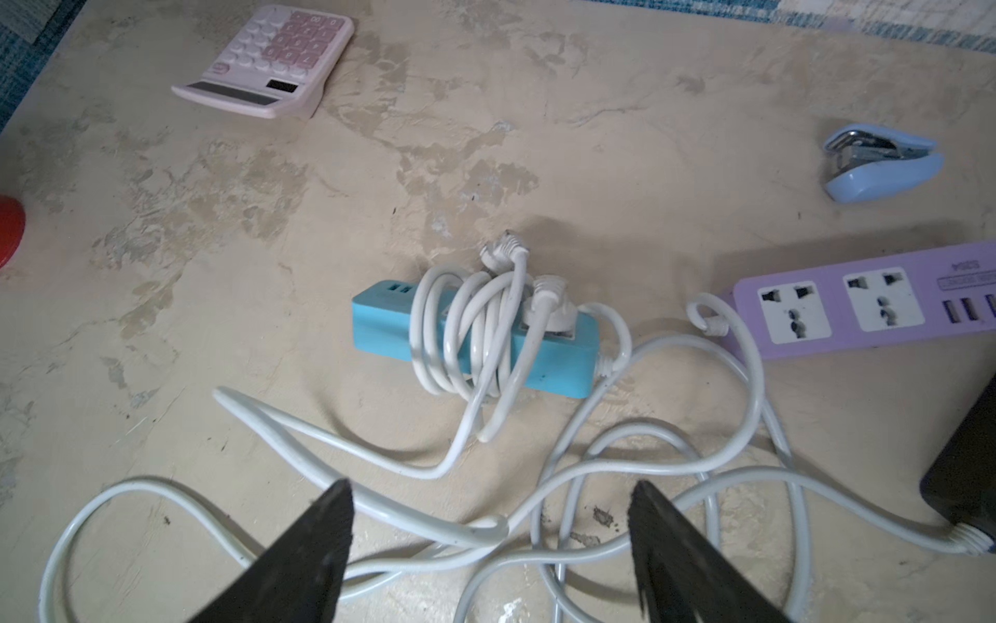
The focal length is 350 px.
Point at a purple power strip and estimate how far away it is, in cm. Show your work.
Position in the image: (804, 321)
Opposite edges: (859, 260), (873, 345)
Span in pixels = sqrt((873 - 859)**2 + (345 - 260)**2) = 86 px
Real span ~ 5.0 cm
Depth = focal length * real span / span in pixels = 350 * 5.0 / 86 = 20.3 cm
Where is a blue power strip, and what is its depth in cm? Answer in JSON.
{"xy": [562, 373], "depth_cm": 20.5}
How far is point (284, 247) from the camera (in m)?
0.319
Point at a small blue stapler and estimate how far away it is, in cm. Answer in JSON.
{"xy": [883, 161], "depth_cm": 23.5}
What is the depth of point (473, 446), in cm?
25.7
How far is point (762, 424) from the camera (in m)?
0.234
